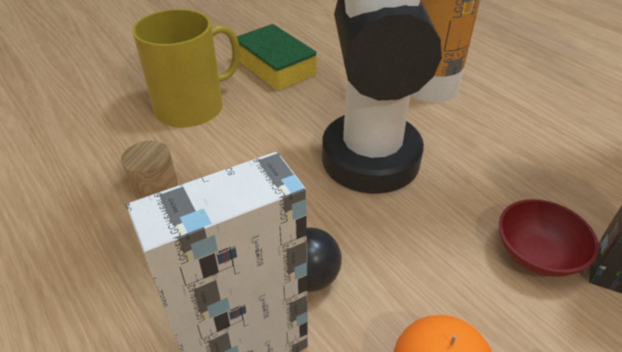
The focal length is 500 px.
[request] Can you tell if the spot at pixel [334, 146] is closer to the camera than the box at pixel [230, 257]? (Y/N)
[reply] N.
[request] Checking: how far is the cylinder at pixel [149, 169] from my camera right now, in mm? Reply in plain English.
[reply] It's roughly 510 mm from the lens.
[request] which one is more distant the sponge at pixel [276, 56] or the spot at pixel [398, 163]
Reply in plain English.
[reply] The sponge at pixel [276, 56] lies farther out.
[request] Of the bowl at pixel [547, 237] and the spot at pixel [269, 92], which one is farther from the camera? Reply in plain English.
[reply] Probably the spot at pixel [269, 92].
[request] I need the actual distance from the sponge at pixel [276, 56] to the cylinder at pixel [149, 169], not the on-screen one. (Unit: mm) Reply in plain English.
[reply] Roughly 260 mm in a straight line.
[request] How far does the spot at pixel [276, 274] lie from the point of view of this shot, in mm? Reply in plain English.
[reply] Around 327 mm.
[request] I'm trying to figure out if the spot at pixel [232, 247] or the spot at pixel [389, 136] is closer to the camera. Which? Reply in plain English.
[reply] The spot at pixel [232, 247], by the look of it.
